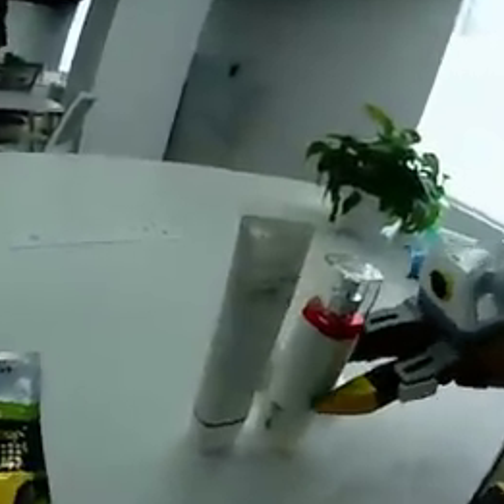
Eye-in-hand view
<question>Panning a tight window horizontally from the white tube at column 271, row 248 toward the potted plant at column 379, row 180: is that a pan to the right or left?</question>
<answer>right</answer>
<question>When swapping the white tube at column 271, row 248 and the potted plant at column 379, row 180, which object travels toward the right of the frame: the potted plant at column 379, row 180 or the white tube at column 271, row 248?</question>
<answer>the white tube</answer>
<question>If this scene were split into depth-ordered layers for compositing, would the layer for the potted plant at column 379, row 180 sit below the layer for the white tube at column 271, row 248?</question>
<answer>yes</answer>
<question>With fake shallow focus locked on the nearest part of the scene, which of the potted plant at column 379, row 180 or the white tube at column 271, row 248 would look softer?</question>
<answer>the potted plant</answer>
